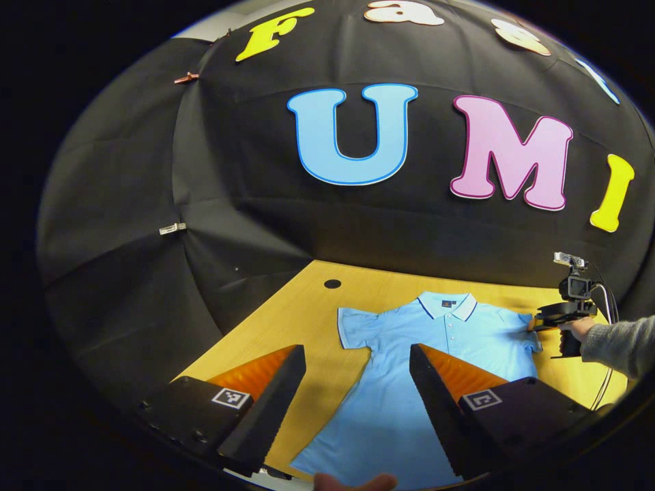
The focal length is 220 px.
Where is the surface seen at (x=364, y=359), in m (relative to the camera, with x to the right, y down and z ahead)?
(0.064, 0.252, 0.366)

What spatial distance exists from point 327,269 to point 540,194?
689 mm

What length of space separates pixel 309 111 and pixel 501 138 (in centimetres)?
47.7

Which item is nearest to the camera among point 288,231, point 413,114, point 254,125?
point 413,114

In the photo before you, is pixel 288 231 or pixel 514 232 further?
pixel 288 231

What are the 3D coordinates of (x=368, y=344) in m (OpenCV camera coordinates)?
(0.081, 0.243, 0.422)

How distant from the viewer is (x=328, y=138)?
0.49 m

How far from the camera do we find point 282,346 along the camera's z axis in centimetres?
40.6

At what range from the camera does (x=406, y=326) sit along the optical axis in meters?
0.46

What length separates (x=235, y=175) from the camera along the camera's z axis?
0.65 metres

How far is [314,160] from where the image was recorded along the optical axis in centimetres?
53.7

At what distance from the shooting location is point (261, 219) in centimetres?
72.4

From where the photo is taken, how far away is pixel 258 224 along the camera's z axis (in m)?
0.74

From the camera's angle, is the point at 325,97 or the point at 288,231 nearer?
the point at 325,97

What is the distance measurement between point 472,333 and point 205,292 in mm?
842

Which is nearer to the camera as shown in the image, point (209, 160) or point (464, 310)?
point (464, 310)

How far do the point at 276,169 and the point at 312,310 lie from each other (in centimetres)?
45.6

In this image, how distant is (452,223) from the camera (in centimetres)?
48.8

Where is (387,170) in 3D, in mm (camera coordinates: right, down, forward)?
(139, -206, 484)

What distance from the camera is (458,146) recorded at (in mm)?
382

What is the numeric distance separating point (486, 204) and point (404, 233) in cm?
23.9

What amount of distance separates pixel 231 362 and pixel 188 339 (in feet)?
1.52

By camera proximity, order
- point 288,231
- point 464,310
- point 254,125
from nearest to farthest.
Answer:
1. point 464,310
2. point 254,125
3. point 288,231
